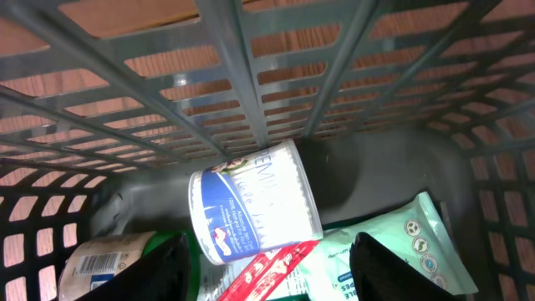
the green pack at (407, 229) distance (gripper tips) = 0.184 meters
